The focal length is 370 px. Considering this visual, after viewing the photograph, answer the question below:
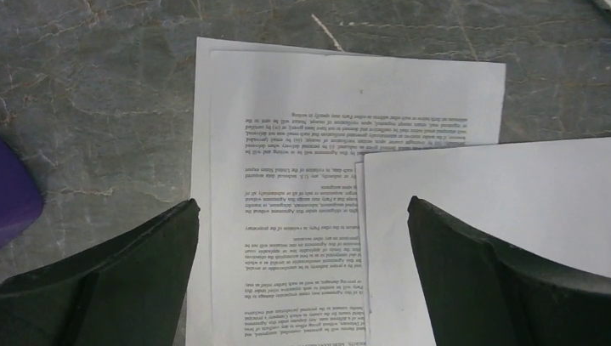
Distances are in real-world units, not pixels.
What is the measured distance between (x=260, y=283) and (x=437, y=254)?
184 millimetres

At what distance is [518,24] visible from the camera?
259 mm

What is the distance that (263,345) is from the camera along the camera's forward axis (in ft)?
0.94

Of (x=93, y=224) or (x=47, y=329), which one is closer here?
(x=47, y=329)

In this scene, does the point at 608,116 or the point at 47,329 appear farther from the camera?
the point at 608,116

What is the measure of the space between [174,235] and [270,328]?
191mm

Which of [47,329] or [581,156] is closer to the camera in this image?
[47,329]

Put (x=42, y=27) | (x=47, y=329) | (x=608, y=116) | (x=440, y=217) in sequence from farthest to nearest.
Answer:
(x=608, y=116)
(x=42, y=27)
(x=440, y=217)
(x=47, y=329)

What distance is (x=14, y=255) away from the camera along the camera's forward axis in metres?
0.26

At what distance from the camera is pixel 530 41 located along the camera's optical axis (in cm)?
26.1

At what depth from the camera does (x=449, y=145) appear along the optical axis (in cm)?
27.1

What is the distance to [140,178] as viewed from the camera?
258 mm

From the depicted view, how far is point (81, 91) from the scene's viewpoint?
24.5cm

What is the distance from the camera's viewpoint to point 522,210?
0.28 meters

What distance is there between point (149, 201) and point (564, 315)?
252 millimetres

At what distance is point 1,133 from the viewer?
0.25m

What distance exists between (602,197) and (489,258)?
27.5 cm

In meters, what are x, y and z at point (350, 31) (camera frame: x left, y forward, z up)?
(-0.031, 0.251, 0.098)

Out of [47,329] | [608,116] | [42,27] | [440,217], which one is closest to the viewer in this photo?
[47,329]

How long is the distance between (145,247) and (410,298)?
23.8 cm

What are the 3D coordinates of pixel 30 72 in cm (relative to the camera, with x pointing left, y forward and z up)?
(18.2, 24.1, 6.6)

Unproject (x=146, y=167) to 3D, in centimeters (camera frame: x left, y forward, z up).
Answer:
(11.1, 25.7, 0.4)

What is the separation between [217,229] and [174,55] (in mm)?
124
